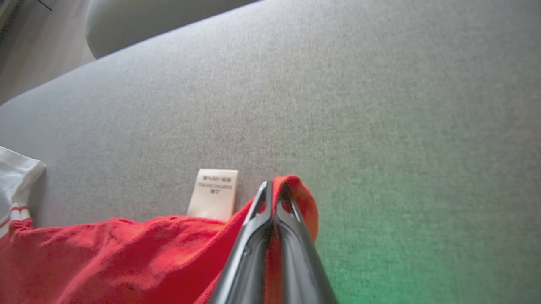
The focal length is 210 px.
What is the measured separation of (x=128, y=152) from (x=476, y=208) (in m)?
0.25

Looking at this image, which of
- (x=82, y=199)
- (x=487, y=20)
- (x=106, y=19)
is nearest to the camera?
(x=487, y=20)

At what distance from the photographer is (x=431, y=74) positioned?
121 millimetres

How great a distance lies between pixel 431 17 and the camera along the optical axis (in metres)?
0.14

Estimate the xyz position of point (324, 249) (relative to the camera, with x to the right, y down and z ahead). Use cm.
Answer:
(2.9, 4.4, 11.3)

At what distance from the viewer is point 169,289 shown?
117 mm

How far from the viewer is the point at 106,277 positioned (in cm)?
12.8

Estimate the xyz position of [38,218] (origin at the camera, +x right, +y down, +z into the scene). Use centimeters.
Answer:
(-25.2, 5.4, 21.4)

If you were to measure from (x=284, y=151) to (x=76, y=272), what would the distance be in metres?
0.18

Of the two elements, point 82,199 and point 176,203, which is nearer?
point 176,203

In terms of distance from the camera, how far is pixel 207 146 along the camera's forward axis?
158 mm

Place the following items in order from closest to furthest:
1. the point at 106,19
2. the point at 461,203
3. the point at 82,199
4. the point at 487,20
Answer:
the point at 461,203, the point at 487,20, the point at 82,199, the point at 106,19

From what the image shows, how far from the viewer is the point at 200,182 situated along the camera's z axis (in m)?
0.14

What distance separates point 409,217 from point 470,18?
13.6 cm

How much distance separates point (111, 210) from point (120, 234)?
0.05 metres

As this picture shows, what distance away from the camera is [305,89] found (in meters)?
0.15

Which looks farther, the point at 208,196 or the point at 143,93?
the point at 143,93

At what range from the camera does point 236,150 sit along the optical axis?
0.15 m

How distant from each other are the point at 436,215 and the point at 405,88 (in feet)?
0.24

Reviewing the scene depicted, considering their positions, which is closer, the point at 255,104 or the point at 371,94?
the point at 371,94

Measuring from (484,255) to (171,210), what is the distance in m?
0.18

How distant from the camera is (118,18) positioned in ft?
1.23

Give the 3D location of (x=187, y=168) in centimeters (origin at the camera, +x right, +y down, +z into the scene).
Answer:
(-6.4, 0.0, 15.9)
